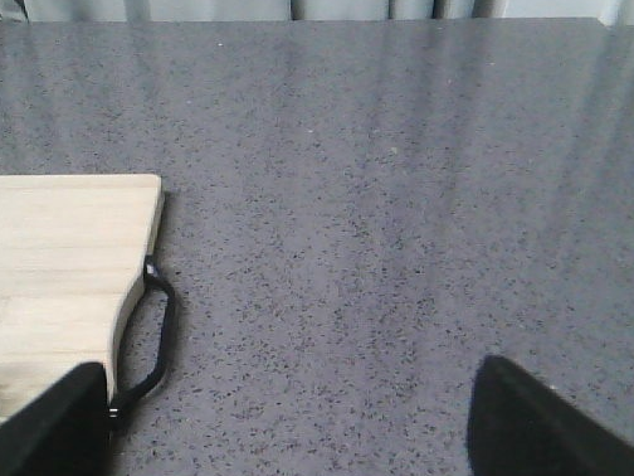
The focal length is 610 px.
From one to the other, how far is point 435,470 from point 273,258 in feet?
0.537

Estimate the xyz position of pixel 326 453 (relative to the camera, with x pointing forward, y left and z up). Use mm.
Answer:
(289, -4, -101)

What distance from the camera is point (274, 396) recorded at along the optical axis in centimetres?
31.3

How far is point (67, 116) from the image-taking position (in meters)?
0.524

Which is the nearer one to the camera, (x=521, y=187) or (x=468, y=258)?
(x=468, y=258)

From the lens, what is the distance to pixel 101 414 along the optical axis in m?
0.105

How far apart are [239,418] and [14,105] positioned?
387 mm

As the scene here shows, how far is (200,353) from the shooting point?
0.331m

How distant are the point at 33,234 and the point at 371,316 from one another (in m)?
0.212

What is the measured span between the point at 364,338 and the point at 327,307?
0.098 feet

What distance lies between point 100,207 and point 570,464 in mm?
364

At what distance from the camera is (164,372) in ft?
1.024

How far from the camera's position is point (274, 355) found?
33.2cm

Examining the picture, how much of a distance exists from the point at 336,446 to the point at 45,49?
1.733ft

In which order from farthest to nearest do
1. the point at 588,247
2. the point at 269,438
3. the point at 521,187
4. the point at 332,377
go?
the point at 521,187 → the point at 588,247 → the point at 332,377 → the point at 269,438

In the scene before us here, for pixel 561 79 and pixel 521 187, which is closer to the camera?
pixel 521 187

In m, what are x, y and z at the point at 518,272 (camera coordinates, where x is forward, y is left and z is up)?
(0.389, -0.125, -0.021)

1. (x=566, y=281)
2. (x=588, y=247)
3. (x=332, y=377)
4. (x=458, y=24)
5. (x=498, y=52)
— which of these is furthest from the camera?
(x=458, y=24)

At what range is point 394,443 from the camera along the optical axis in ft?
0.966

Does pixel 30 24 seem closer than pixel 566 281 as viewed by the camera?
No

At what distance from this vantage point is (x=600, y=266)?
1.299ft

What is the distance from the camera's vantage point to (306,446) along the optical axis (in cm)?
29.2

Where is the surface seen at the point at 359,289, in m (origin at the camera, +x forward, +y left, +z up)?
(0.373, -0.025, -0.031)
